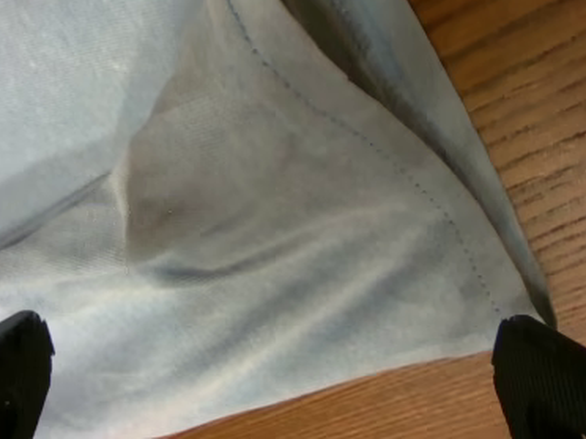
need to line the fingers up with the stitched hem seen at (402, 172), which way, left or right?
right
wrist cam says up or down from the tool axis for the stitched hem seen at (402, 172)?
up
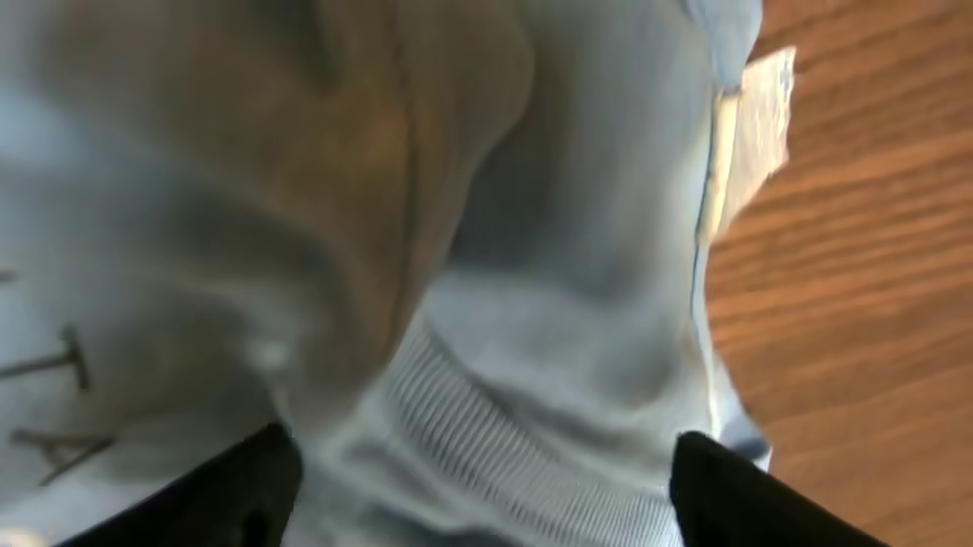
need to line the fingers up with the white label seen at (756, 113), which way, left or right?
right
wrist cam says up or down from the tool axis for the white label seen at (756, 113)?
up
